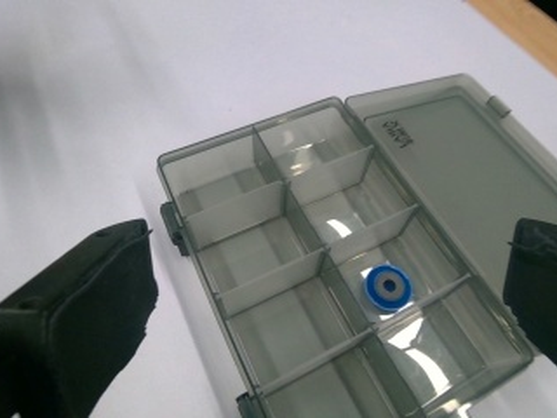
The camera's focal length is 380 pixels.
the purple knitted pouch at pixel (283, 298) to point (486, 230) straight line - No purple knitted pouch visible
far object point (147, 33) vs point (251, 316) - Point (147, 33)
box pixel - (235, 213)
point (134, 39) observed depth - 35 cm
